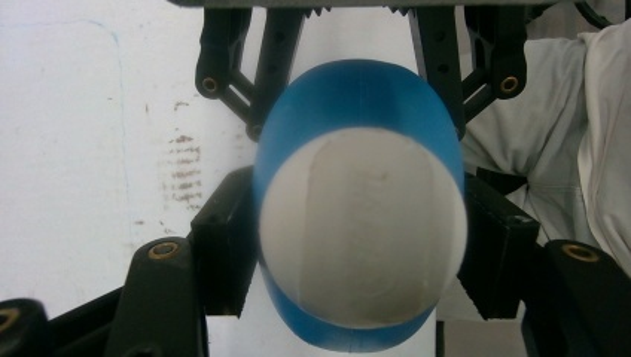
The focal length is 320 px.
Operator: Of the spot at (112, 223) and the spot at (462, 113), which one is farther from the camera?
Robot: spot at (112, 223)
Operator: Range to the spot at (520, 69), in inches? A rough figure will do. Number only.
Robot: 4
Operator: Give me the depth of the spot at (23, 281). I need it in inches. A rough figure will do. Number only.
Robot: 13
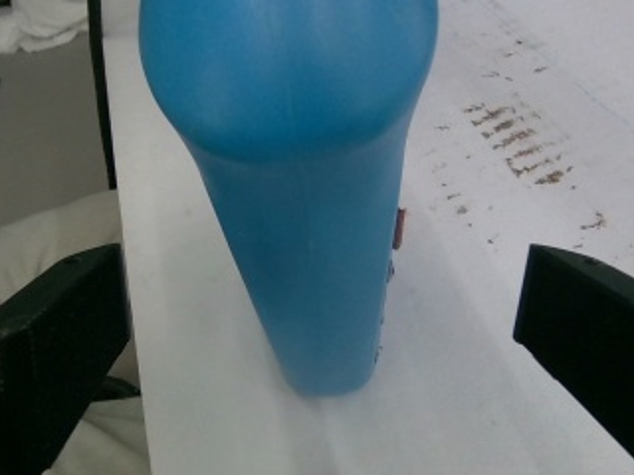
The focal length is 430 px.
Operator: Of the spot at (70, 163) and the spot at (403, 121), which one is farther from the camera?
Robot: spot at (70, 163)
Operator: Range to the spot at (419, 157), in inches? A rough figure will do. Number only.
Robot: 10
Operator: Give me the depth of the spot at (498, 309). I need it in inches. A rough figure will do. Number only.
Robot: 8
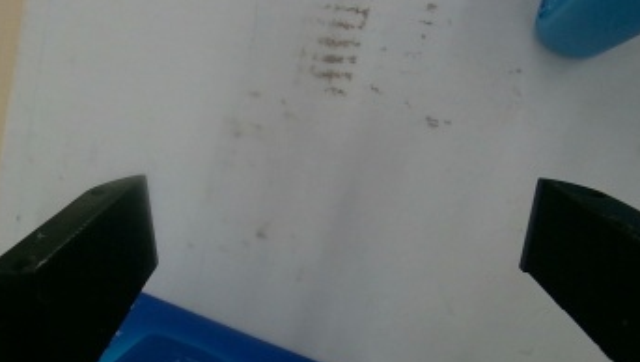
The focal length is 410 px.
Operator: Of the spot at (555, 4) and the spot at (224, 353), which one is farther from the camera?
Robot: spot at (224, 353)
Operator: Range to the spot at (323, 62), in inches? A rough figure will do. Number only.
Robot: 11
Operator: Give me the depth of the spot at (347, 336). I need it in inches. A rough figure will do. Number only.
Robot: 12
